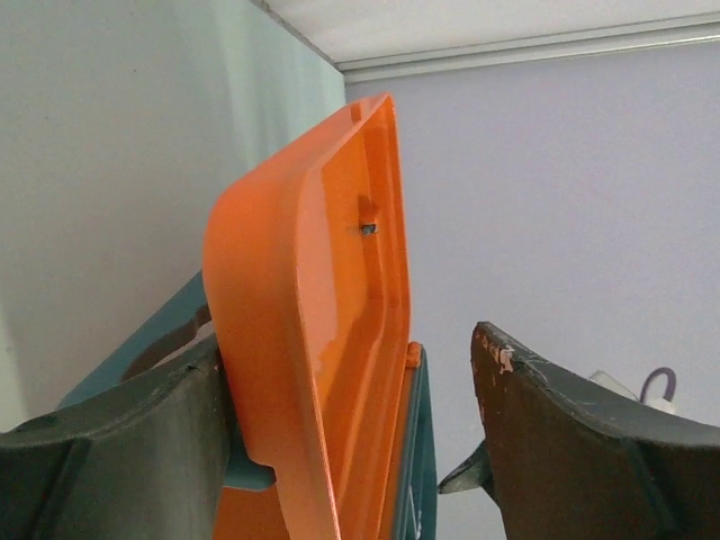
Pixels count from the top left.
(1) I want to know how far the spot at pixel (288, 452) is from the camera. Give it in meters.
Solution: 0.114 meters
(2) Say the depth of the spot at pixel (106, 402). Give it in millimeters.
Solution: 85 millimeters
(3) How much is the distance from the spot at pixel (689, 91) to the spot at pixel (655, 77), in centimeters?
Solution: 5.0 centimeters
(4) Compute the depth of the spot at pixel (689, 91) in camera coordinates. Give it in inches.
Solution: 26.0 inches
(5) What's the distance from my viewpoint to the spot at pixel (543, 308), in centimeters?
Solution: 76.1 centimeters
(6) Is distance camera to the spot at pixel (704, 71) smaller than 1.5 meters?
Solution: yes
